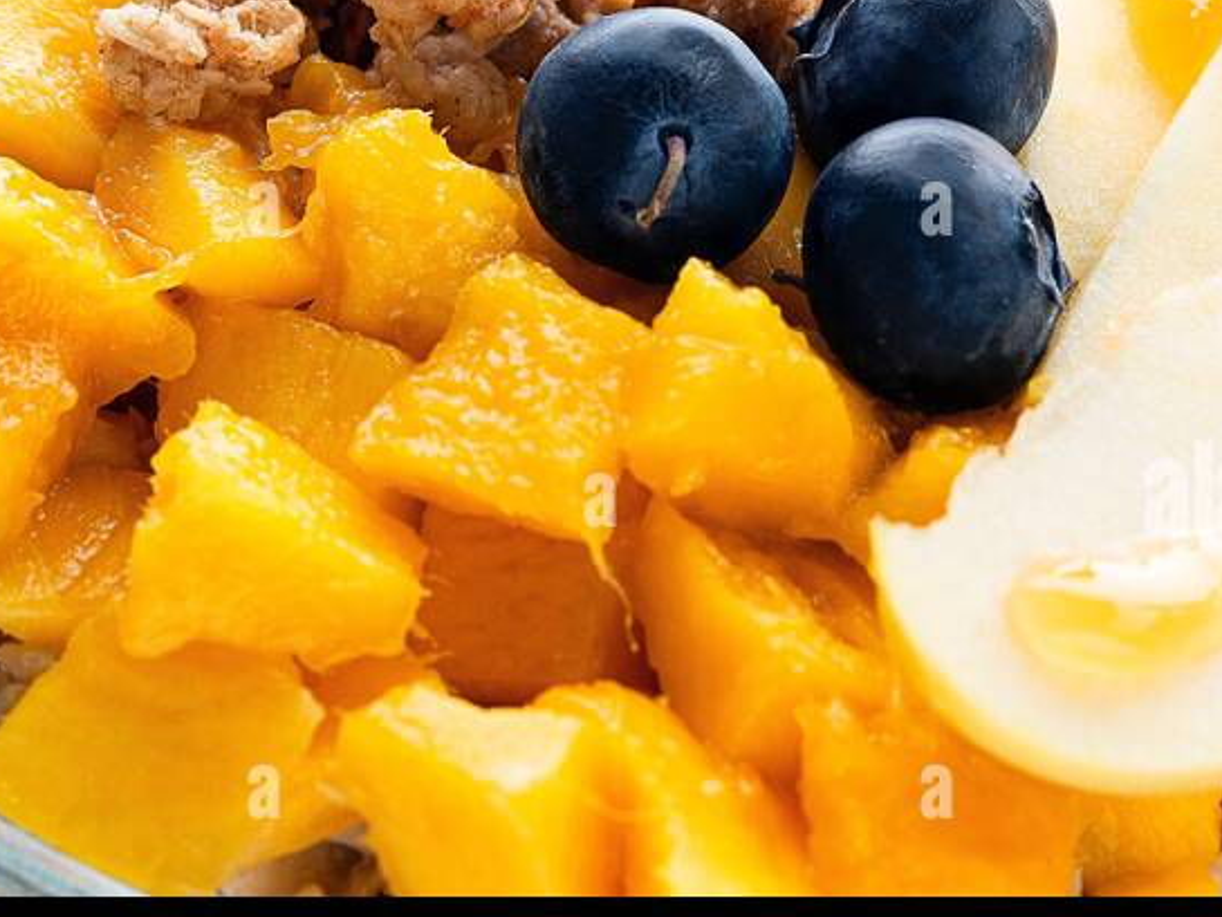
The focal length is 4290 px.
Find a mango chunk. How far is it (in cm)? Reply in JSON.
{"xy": [158, 763], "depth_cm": 26.8}
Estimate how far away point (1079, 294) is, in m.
0.289
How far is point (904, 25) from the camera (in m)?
0.289
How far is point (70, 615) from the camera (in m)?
0.273
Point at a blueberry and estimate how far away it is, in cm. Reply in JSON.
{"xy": [933, 267], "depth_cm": 27.6}
